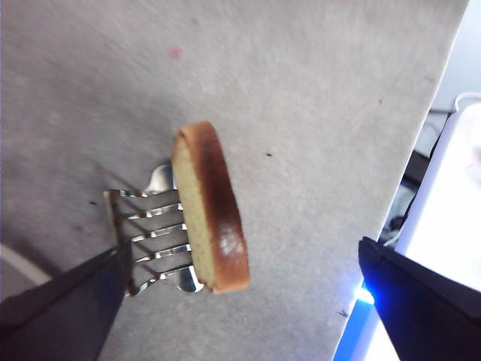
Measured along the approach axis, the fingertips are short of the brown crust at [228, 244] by 3.8 centimeters.
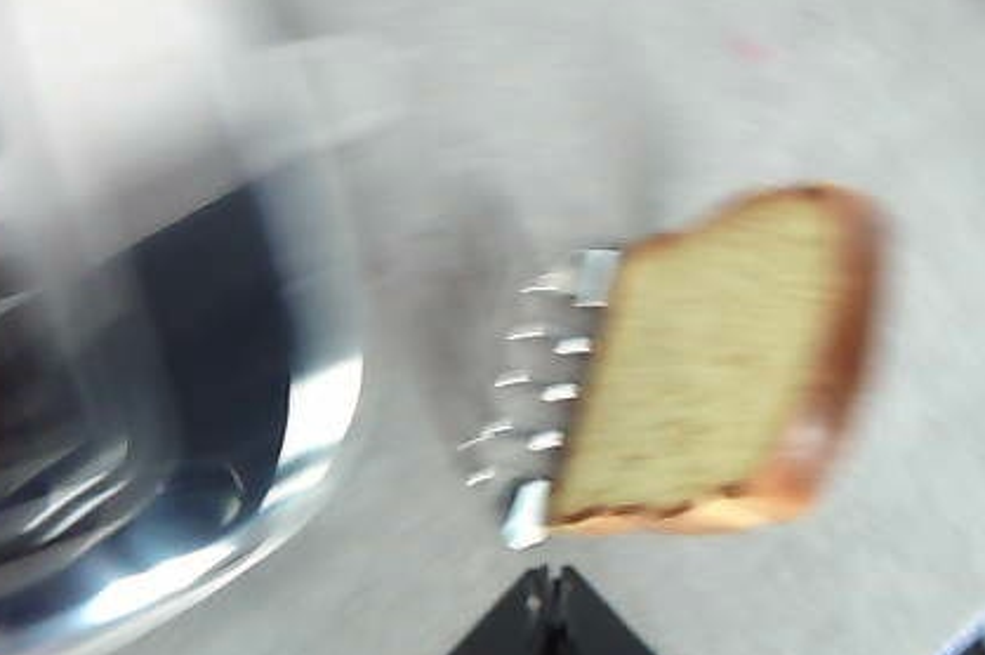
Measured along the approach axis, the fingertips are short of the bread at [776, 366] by 16.3 centimeters.
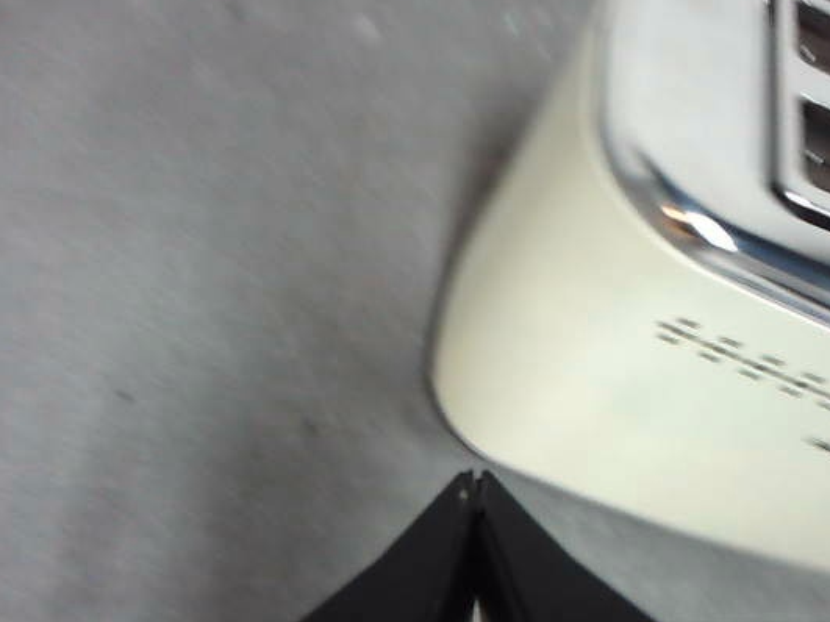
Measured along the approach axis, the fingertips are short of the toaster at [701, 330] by 6.7 centimeters.
